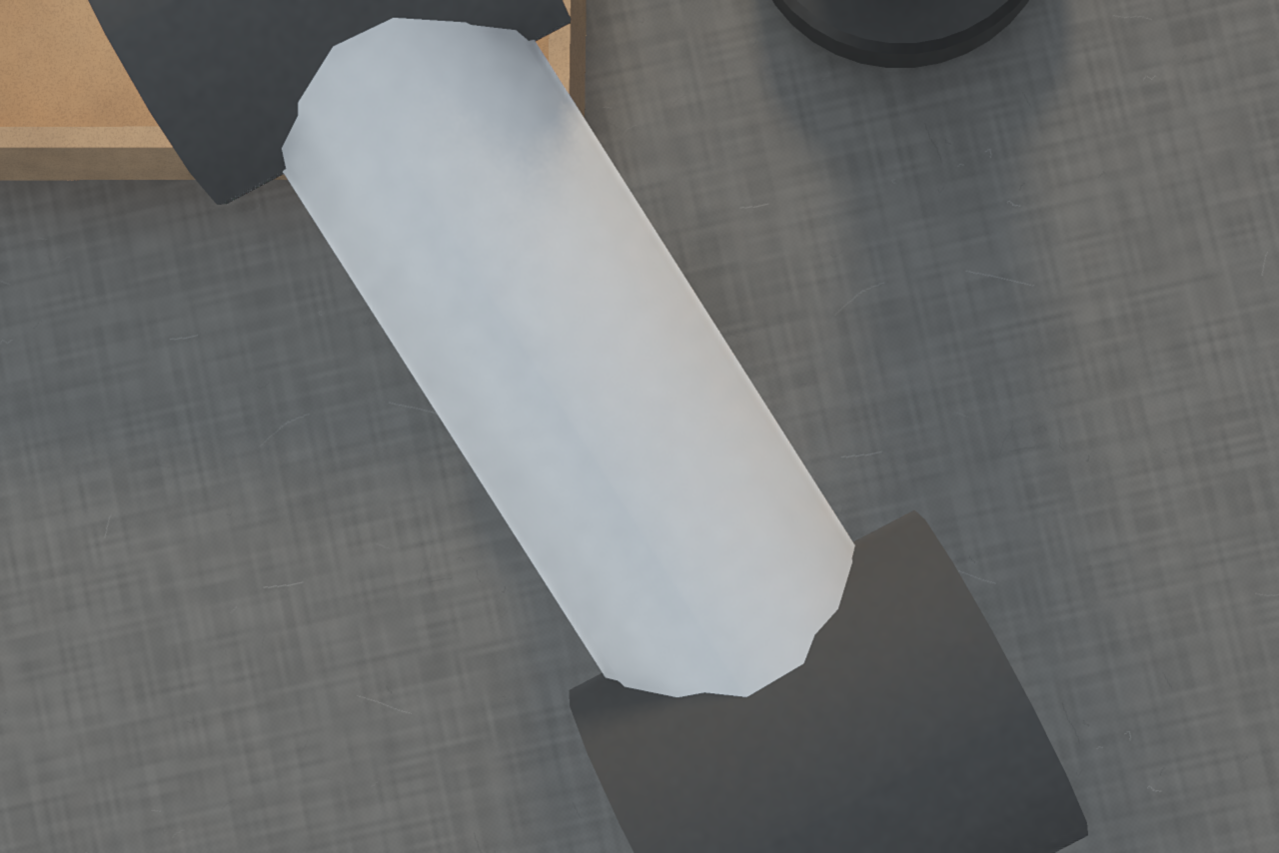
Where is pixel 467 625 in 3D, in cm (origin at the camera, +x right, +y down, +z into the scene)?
(-7.7, 8.9, 119.5)

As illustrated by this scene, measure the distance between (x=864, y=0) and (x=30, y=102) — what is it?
38.6cm

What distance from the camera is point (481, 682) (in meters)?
1.19

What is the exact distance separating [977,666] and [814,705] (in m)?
0.04

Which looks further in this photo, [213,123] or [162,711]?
[162,711]

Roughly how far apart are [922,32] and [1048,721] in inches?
12.15

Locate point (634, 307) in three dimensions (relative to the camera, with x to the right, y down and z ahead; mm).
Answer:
(-1, -27, 592)

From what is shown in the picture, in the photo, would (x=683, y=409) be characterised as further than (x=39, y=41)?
No

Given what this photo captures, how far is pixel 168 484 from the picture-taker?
1210mm

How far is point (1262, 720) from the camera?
1.17m

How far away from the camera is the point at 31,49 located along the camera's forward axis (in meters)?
1.23

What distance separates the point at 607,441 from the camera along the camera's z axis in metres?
0.59

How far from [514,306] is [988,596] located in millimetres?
630

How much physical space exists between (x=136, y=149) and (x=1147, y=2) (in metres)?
0.46

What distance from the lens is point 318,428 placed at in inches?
47.55

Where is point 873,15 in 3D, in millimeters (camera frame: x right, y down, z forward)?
(103, -181, 1173)

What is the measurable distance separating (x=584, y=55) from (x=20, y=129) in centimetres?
25.2

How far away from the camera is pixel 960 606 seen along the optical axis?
585mm

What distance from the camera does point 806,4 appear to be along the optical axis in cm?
117.6

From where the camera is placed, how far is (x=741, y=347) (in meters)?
1.20

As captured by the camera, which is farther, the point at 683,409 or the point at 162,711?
the point at 162,711
